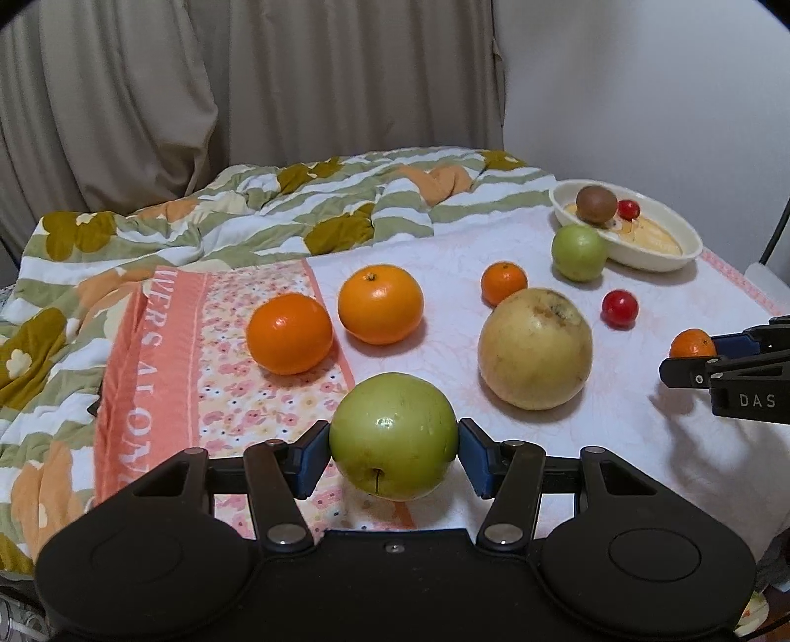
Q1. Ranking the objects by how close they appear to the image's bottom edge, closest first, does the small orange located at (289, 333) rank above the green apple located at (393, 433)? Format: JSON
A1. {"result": "no"}

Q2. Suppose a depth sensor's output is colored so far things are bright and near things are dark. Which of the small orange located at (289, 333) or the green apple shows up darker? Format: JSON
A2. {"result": "the green apple"}

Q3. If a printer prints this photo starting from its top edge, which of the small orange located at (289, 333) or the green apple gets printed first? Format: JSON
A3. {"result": "the small orange"}

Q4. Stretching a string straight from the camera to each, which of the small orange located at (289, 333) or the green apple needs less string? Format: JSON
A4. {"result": "the green apple"}

